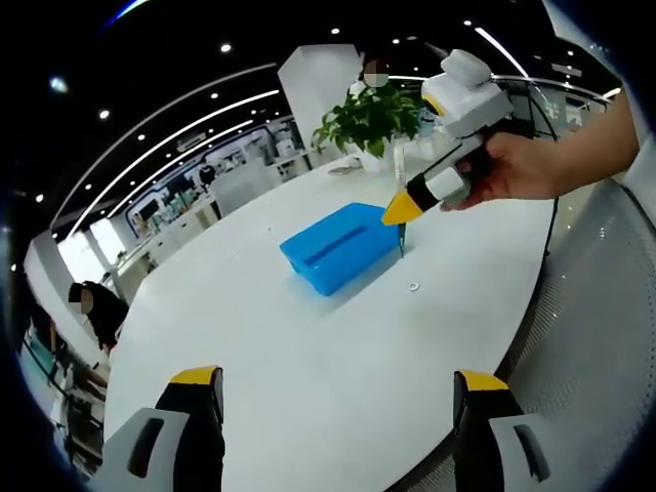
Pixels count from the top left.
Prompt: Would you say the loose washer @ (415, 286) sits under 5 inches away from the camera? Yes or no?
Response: no

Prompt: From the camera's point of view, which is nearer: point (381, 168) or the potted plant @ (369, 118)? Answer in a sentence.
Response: In the depth comparison of point (381, 168) and the potted plant @ (369, 118), the closer one is the potted plant @ (369, 118).

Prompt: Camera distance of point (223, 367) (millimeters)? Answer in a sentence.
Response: From the viewpoint of this photo, point (223, 367) is 247 millimeters away.

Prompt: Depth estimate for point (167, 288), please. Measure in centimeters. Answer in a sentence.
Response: Measured from the camera, point (167, 288) is 53.7 centimeters away.

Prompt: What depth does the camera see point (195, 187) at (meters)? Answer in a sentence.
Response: Relative to the camera, point (195, 187) sits at a depth of 3.862 meters.

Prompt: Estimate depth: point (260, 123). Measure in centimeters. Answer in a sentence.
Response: The distance from the camera to point (260, 123) is 383.7 centimeters.

